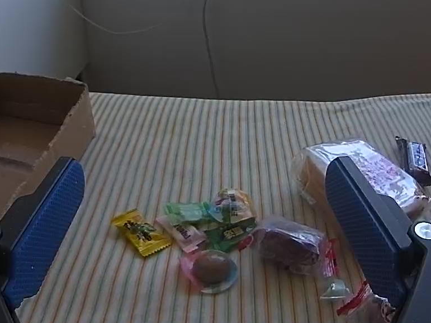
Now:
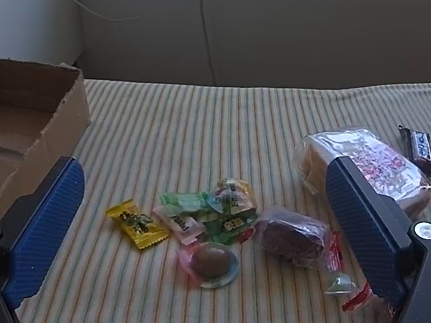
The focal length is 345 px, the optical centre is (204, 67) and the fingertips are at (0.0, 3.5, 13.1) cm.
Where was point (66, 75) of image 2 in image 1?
[72, 89]
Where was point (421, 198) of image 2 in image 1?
[416, 207]
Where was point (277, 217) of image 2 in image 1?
[275, 226]
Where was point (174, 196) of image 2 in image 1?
[176, 206]
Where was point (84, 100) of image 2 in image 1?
[89, 112]
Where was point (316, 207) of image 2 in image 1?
[313, 215]
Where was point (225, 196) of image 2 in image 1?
[225, 206]
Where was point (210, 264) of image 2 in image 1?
[210, 271]
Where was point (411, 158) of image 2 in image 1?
[406, 169]
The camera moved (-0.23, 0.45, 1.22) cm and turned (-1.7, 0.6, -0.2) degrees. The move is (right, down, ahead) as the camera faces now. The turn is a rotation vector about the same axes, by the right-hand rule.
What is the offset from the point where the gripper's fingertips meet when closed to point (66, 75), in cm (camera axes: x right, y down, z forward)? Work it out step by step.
In image 1: (72, 89)
Lens distortion: small
Corrected for the turn = (72, 89) rotated by (1.7, -0.6, 0.2) degrees = (68, 78)
Disparity in y = 78 − 75 = 3 px, too small to triangulate
Estimated depth ≈ 34.4 cm
Right of the camera ≈ -14.6 cm
Down from the camera ≈ 0.9 cm
From the fingertips = (right, down, depth) − fingertips = (-14.6, 0.9, 34.4) − (0.0, 3.5, 13.1) = (-14.6, -2.6, 21.3) cm
Is that point where the fingertips would close? no
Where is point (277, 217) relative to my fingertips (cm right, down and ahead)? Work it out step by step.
In image 1: (275, 226)
Lens distortion: too large to triangulate
Estimated depth ≈ 21.5 cm
Right of the camera ≈ 5.0 cm
Down from the camera ≈ 10.3 cm
From the fingertips = (right, down, depth) − fingertips = (5.0, 10.3, 21.5) − (0.0, 3.5, 13.1) = (5.0, 6.8, 8.4) cm
Is that point where the fingertips would close? no
